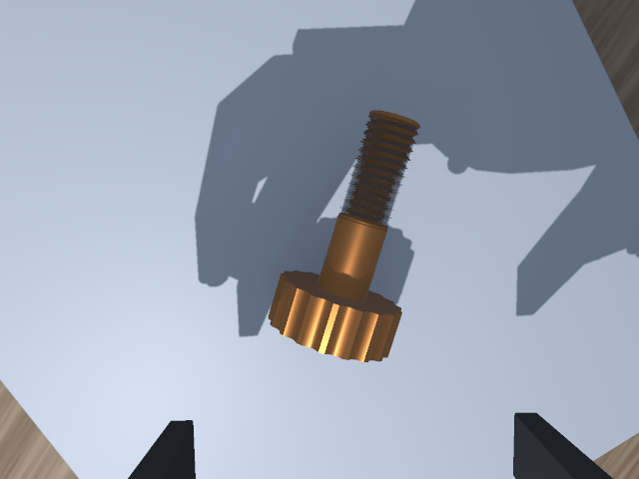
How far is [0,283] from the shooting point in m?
0.161

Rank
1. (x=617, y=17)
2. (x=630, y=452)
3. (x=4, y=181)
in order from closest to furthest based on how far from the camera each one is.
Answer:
(x=4, y=181), (x=617, y=17), (x=630, y=452)

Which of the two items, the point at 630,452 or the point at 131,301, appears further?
the point at 630,452

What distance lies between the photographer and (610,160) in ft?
0.572

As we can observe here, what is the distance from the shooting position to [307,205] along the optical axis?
0.547 ft

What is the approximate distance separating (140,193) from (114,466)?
0.095 m

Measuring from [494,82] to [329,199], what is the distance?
0.067m

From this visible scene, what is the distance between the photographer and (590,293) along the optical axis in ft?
0.593

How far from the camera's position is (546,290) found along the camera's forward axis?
0.179m

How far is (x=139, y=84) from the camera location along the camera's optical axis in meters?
0.156

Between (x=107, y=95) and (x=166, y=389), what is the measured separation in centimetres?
9.8

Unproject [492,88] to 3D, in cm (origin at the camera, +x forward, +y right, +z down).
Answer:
(16.7, 5.8, -5.0)

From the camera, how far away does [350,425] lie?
179 mm

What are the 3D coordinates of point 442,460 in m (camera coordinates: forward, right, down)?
(0.185, 0.045, 0.081)

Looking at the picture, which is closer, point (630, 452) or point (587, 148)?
point (587, 148)

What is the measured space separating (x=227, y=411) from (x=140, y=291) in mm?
51

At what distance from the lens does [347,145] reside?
0.165 metres
